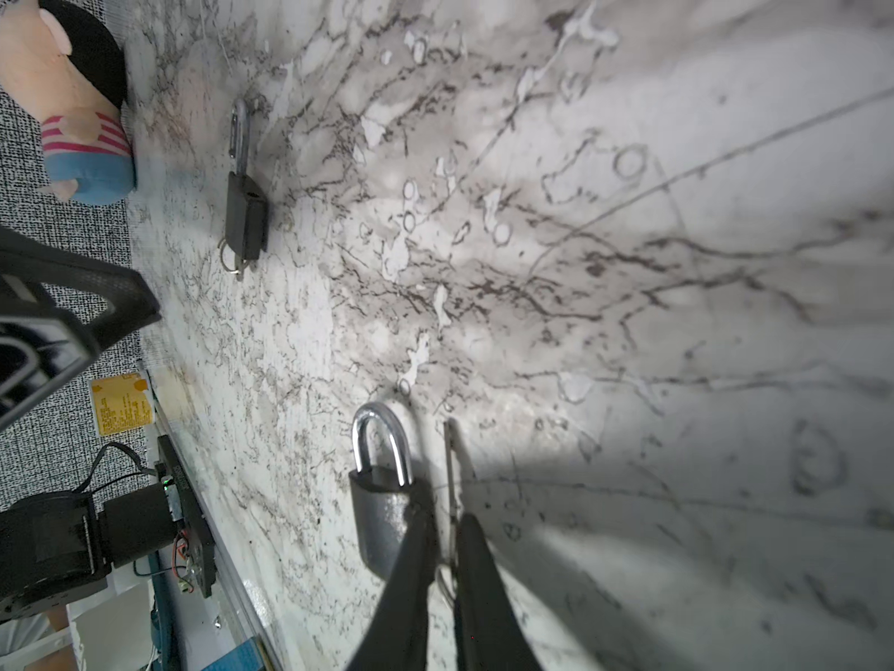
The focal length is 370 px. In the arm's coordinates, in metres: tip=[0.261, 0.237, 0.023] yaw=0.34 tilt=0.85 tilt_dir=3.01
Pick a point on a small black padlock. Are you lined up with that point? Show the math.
Small black padlock: at (384, 523)
Where the gripper would land if lowered straight down: (472, 515)
Offset right in the picture ~ -0.024 m
Offset up in the picture ~ -0.007 m
Picture right, in the arm's axes = (cos(yaw), sin(yaw)) = (cos(0.34), sin(0.34)) = (0.943, 0.333)
Picture up, in the arm's axes = (-sin(yaw), cos(yaw)) = (-0.333, 0.943)
Move = offset right * picture right + offset up * picture up = -0.024 * (0.943, 0.333) + (-0.007) * (-0.333, 0.943) = (-0.020, -0.015) m
Goal = tip + move = (0.261, 0.237) + (-0.020, -0.015) = (0.241, 0.222) m
Length of the move = sqrt((-0.020)**2 + (-0.015)**2) = 0.025 m
Lined up (within 0.02 m)? 0.025 >= 0.02, so no
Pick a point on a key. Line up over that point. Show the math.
Key: at (451, 464)
Where the gripper would land if lowered straight down: (472, 515)
Offset right in the picture ~ -0.007 m
Offset up in the picture ~ 0.011 m
Picture right, in the arm's axes = (cos(yaw), sin(yaw)) = (cos(0.34), sin(0.34)) = (0.943, 0.333)
Picture up, in the arm's axes = (-sin(yaw), cos(yaw)) = (-0.333, 0.943)
Move = offset right * picture right + offset up * picture up = -0.007 * (0.943, 0.333) + 0.011 * (-0.333, 0.943) = (-0.010, 0.008) m
Goal = tip + move = (0.261, 0.237) + (-0.010, 0.008) = (0.251, 0.245) m
Length of the move = sqrt((-0.010)**2 + 0.008**2) = 0.013 m
Already lined up (within 0.02 m)? 0.013 < 0.02, so yes
